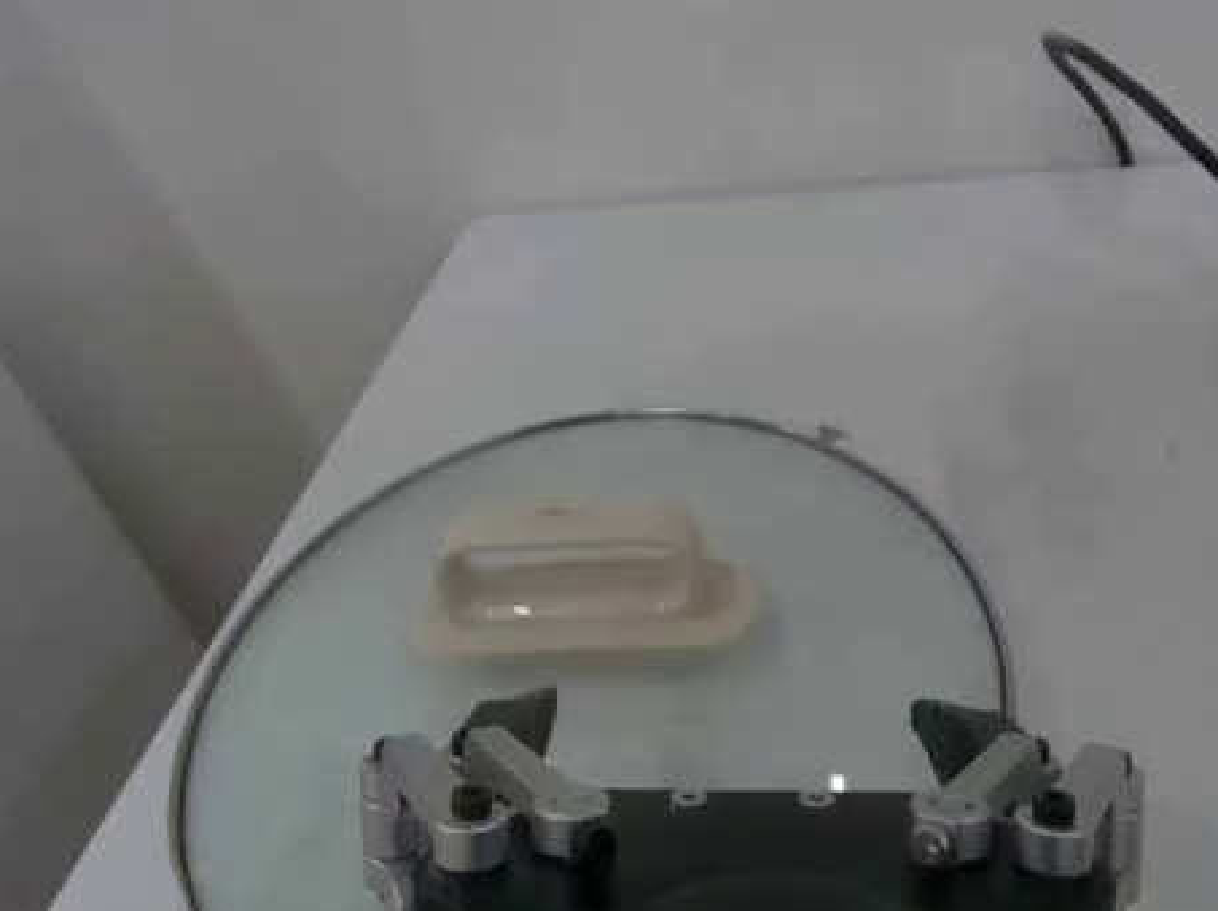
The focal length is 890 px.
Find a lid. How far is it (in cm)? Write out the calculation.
Location: (773, 713)
Opposite edges: (178, 813), (940, 526)
Size in the image = sqrt((940 - 178)^2 + (813 - 526)^2) = 814 px
Physical size ≈ 28.6 cm
Distance from the camera = focal length * physical size / size in the image = 890 * 28.6 / 814 = 31.3 cm
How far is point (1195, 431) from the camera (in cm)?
37.8
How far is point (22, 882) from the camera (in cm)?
56.3
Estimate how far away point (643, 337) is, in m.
0.480
